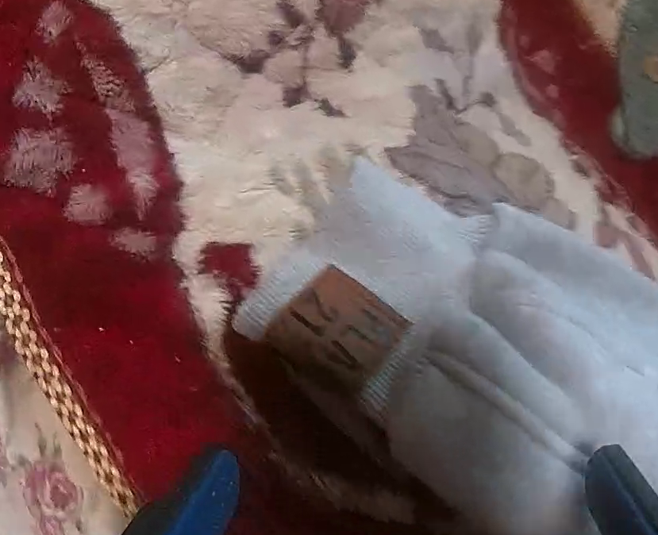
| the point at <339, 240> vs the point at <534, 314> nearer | point at <534, 314> |
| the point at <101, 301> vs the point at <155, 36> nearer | point at <101, 301> |
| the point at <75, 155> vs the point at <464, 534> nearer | point at <464, 534> |
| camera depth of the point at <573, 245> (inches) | 6 |
